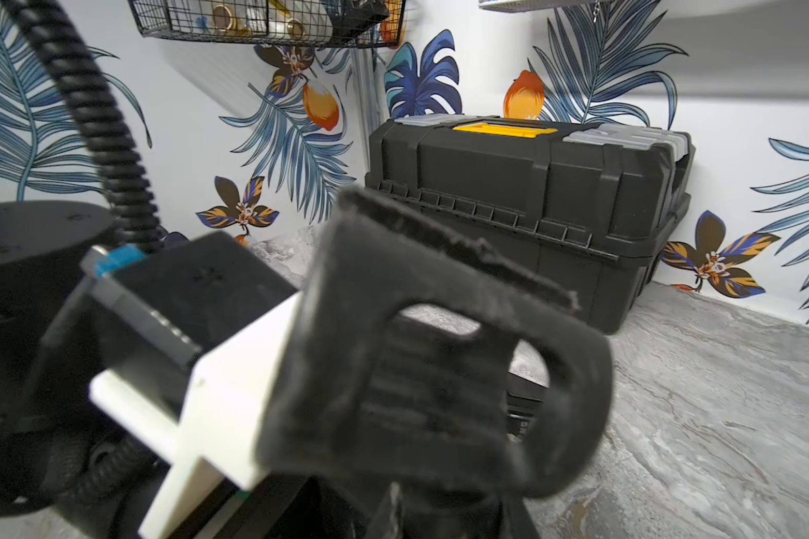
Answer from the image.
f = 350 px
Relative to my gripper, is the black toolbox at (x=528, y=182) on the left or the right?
right
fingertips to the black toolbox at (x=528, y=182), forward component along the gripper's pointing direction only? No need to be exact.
approximately 13 inches
